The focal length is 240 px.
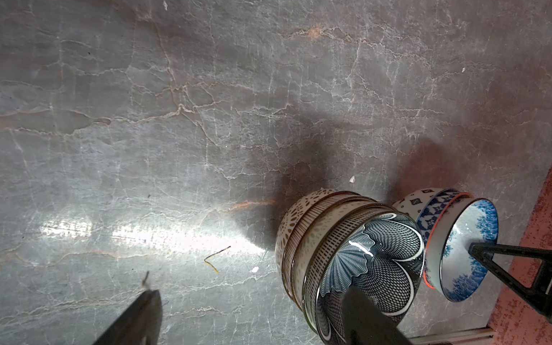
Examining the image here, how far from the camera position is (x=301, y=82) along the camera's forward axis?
0.249 meters

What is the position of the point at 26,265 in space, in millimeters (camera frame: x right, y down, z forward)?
(-189, 66, 166)

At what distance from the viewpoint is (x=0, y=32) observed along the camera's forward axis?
0.433 feet

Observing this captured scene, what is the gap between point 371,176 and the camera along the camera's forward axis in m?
0.336

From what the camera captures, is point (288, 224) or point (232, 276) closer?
point (288, 224)

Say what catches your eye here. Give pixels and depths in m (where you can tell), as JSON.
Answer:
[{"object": "blue-white floral bowl", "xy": [457, 225]}, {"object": "dark-blue flower-shaped bowl", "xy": [382, 248], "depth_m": 0.244}]

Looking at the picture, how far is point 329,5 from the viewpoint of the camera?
246 millimetres

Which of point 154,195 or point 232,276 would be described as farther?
point 232,276

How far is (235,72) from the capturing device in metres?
0.212

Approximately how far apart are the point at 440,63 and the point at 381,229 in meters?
0.258

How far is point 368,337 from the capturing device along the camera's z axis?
0.080 metres

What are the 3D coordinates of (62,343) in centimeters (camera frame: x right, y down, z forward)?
(-18.1, 13.5, 19.0)

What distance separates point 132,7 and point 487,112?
0.534 meters

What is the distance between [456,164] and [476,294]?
0.341 m

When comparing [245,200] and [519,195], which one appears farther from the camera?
[519,195]

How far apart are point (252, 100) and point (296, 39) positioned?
71mm

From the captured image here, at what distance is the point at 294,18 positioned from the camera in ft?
0.752

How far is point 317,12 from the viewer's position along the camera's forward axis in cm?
24.0
